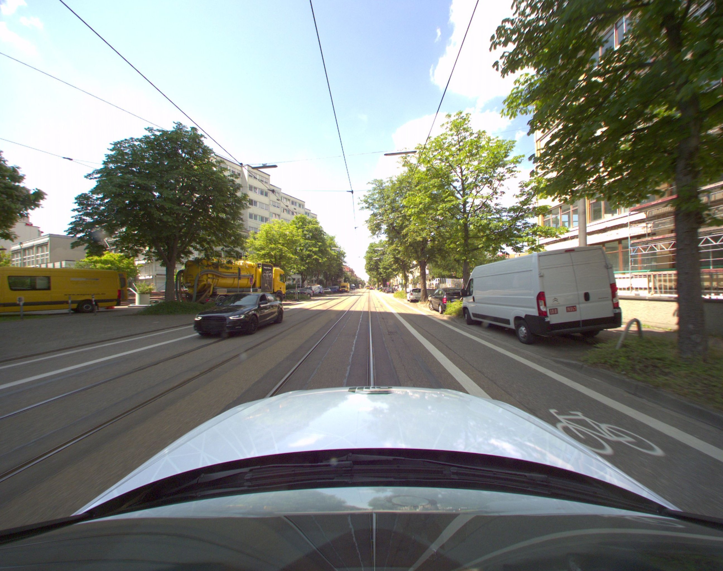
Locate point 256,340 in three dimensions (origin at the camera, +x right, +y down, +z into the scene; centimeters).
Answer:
(-329, 166, 806)

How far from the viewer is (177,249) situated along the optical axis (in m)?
16.2

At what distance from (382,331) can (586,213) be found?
11.0 metres

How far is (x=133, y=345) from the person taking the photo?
7651 mm

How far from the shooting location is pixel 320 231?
1868 inches

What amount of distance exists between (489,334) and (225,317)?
29.1ft

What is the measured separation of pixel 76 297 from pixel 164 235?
691 centimetres

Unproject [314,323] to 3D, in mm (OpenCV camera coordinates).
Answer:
(-2291, 1702, 11876)

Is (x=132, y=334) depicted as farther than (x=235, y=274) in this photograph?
No

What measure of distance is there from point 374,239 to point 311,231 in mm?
25183

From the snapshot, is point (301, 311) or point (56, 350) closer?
point (56, 350)

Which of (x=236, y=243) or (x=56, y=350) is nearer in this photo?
(x=56, y=350)

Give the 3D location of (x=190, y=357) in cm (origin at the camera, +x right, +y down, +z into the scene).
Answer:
(-400, 165, 614)

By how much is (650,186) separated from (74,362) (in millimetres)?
12259

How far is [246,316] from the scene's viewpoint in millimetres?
9217

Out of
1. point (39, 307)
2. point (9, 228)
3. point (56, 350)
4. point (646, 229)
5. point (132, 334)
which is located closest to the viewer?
point (56, 350)

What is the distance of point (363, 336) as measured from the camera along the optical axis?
8.46 m

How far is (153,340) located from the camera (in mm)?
8567

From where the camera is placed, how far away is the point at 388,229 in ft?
84.8

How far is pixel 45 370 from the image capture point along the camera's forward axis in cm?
531

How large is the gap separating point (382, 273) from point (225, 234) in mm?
55357

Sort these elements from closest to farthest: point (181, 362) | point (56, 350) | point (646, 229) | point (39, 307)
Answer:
point (181, 362), point (56, 350), point (39, 307), point (646, 229)

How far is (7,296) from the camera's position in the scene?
13.6 meters
